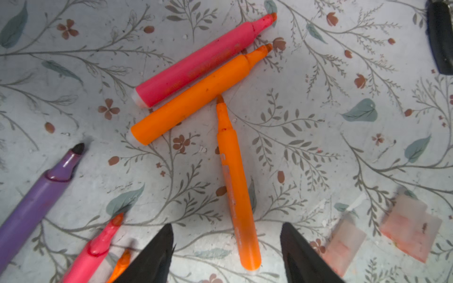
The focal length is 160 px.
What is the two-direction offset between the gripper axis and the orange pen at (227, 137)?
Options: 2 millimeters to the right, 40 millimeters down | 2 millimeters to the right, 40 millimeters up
2 millimeters to the right, 40 millimeters up
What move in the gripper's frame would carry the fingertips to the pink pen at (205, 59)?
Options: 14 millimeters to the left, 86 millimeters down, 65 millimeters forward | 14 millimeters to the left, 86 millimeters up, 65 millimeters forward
14 millimeters to the left, 86 millimeters up, 65 millimeters forward
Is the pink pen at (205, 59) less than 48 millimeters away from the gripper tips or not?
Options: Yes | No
No
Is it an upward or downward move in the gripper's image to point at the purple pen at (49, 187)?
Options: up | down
up
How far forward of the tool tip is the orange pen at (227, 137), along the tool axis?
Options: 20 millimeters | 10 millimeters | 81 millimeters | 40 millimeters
40 millimeters
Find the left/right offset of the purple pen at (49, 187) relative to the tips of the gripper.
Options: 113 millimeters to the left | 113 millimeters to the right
113 millimeters to the left
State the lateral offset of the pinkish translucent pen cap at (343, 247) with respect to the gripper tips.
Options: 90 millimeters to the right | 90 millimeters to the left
90 millimeters to the right
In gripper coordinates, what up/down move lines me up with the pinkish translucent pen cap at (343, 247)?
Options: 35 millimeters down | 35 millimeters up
35 millimeters down
